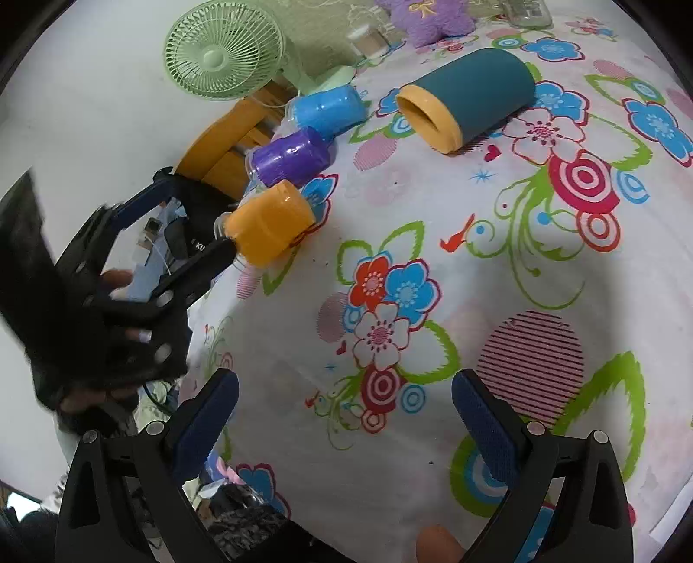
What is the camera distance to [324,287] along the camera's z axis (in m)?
0.212

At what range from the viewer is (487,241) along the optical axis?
137mm

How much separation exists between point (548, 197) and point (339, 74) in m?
0.462

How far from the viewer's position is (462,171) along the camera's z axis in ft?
0.536

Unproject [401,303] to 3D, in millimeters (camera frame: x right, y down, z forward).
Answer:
(35, 5, 162)

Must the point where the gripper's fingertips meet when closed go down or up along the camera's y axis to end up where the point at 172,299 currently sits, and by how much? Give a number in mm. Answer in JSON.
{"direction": "up", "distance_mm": 35}

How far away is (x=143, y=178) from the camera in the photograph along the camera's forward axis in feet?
2.909

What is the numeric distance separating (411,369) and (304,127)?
26.8 centimetres

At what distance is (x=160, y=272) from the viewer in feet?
3.537

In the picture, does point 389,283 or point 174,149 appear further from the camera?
point 174,149

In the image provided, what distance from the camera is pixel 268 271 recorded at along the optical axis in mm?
277

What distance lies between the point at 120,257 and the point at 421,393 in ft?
4.525

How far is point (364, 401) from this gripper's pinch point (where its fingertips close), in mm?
38

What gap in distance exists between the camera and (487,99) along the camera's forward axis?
12.6 cm

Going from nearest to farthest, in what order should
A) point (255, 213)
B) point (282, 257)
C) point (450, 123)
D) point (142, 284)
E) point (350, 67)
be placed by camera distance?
1. point (450, 123)
2. point (255, 213)
3. point (282, 257)
4. point (350, 67)
5. point (142, 284)

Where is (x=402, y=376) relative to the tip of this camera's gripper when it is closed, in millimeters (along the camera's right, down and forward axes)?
(32, 9, 15)

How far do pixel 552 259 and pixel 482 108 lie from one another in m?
0.113

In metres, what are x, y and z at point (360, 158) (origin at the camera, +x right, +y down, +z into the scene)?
(0.016, -0.140, 0.246)

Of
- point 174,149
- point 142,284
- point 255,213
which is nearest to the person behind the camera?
point 255,213

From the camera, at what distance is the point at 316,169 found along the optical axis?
0.277 metres

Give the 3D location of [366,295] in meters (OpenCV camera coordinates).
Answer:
(0.015, -0.001, 0.182)

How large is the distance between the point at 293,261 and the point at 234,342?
0.113 meters

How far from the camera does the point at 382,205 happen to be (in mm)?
202

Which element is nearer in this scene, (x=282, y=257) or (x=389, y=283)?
(x=389, y=283)

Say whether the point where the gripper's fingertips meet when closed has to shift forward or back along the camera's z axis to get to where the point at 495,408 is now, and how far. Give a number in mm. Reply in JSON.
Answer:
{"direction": "back", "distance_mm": 54}

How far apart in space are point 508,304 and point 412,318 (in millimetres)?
57

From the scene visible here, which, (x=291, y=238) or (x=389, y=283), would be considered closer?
(x=389, y=283)
